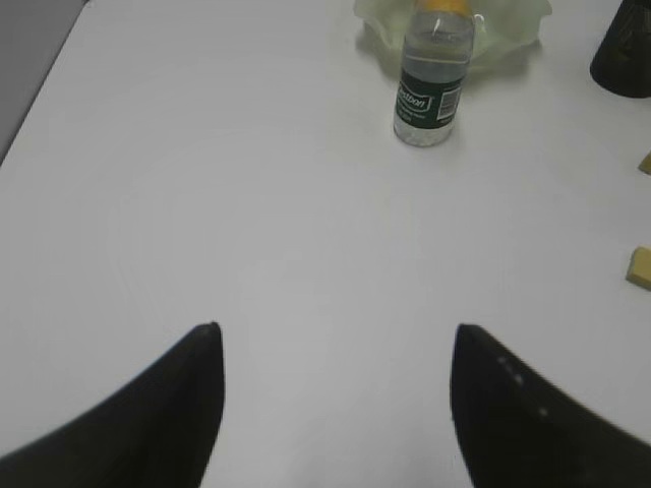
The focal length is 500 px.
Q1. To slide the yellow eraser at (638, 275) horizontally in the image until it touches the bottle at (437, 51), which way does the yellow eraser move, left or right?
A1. left

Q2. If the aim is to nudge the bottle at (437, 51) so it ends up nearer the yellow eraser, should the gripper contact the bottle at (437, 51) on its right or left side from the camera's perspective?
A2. left

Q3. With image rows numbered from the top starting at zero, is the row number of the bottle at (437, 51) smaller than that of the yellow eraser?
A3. yes

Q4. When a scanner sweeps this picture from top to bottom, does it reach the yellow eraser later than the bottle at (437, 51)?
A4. yes

